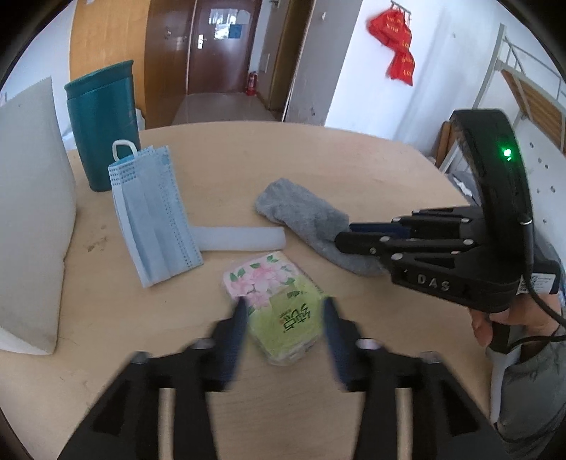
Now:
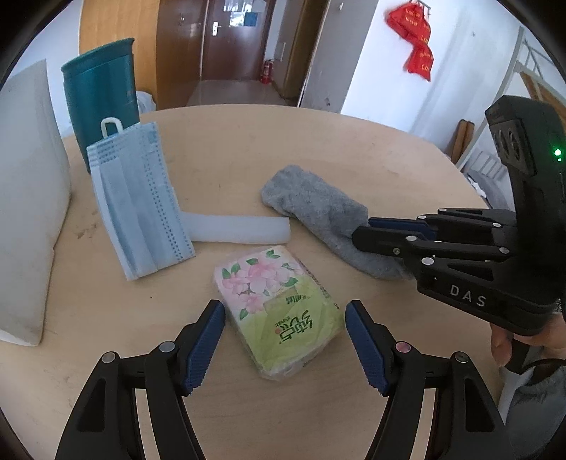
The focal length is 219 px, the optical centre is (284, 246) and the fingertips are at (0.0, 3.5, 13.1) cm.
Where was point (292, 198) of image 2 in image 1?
[282, 208]
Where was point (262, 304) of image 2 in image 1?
[266, 300]
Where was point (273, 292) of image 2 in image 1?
[275, 290]
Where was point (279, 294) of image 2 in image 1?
[280, 291]
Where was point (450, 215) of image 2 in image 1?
[423, 215]
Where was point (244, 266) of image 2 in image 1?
[248, 270]
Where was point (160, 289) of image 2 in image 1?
[173, 294]
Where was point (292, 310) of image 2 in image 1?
[293, 304]
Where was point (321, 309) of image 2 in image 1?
[316, 302]
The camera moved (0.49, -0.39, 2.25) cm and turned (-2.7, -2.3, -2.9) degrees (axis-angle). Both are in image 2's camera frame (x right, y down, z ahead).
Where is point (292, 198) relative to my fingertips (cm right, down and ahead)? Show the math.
In image 1: (282, 208)
Lens distortion: small
Corrected for the turn = (282, 208) rotated by (2.7, 2.3, 2.9) degrees = (293, 197)
Shift in x = 293 − 292 = 1 px, too small to triangulate
Estimated depth ≈ 16.7 cm
Right of the camera = (x − centre x) × depth ÷ focal length = (292 − 284) × 16.7 ÷ 219 = 0.6 cm
Down from the camera = (y − centre y) × depth ÷ focal length = (198 − 246) × 16.7 ÷ 219 = -3.7 cm
From the fingertips = (right, down, depth) − fingertips = (0.6, -3.7, 16.7) − (0.0, 3.5, 13.1) = (0.6, -7.2, 3.6) cm
Between the fingers? no
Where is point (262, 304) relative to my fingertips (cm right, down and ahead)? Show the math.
In image 1: (266, 300)
Lens distortion: small
Corrected for the turn = (266, 300) rotated by (2.7, 2.3, 2.9) degrees = (273, 288)
Shift in y = 288 − 304 = -16 px
Pixels from centre = 288 − 246 = 42 px
Depth = (focal length × move down − pixels from centre × move ahead) ÷ shift = (219 × (-0.39) − 42 × 2.25) ÷ (-16) = (-85.41 − 94.5) ÷ (-16) = -179.91 ÷ (-16) = 11.2 cm
Right of the camera = (x − centre x) × depth ÷ focal length = (262 − 284) × 11.2 ÷ 219 = -1.1 cm
Down from the camera = (y − centre y) × depth ÷ focal length = (304 − 246) × 11.2 ÷ 219 = 3.0 cm
From the fingertips = (right, down, depth) − fingertips = (-1.1, 3.0, 11.2) − (0.0, 3.5, 13.1) = (-1.1, -0.5, -1.9) cm
Between the fingers? yes
